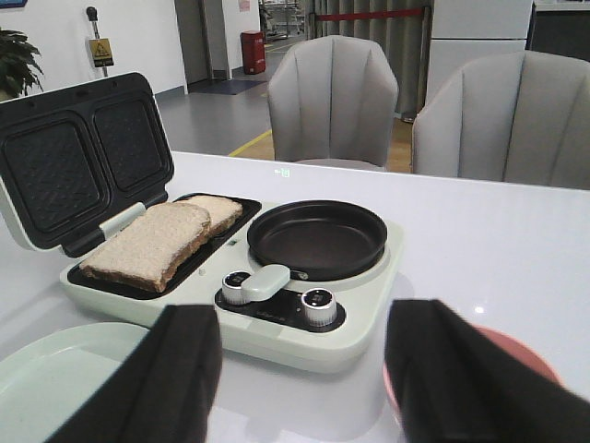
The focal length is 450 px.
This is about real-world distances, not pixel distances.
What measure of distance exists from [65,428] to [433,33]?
3.293m

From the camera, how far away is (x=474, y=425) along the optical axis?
73mm

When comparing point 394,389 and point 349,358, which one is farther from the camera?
point 349,358

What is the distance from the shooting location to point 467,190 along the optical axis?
0.811m

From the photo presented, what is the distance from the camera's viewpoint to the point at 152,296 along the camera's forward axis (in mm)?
462

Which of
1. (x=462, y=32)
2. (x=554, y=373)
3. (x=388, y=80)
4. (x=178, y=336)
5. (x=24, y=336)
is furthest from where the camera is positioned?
(x=462, y=32)

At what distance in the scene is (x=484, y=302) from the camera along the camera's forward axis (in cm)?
52.6

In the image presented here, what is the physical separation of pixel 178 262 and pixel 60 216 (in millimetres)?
155

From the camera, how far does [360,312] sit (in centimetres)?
42.5

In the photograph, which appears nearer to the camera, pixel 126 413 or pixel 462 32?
pixel 126 413

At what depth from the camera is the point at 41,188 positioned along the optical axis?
0.506 metres

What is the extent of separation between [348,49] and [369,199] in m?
1.111

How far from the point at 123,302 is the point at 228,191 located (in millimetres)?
409

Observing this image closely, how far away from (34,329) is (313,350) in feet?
1.107

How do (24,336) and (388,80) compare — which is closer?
(24,336)

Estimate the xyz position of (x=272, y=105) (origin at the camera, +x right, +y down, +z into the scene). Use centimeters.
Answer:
(-7.6, -39.7, 171.6)

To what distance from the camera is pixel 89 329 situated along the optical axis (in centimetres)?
48.1

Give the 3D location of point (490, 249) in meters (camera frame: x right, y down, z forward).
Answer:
(0.273, 0.053, 0.629)

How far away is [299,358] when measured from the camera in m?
0.402

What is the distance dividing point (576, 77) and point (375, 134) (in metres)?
0.713

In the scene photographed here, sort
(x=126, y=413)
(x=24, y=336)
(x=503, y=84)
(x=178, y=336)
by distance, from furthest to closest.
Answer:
(x=503, y=84) > (x=24, y=336) > (x=178, y=336) > (x=126, y=413)

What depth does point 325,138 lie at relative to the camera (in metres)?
1.831

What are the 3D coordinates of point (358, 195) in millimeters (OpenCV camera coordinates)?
(117, -28, 811)
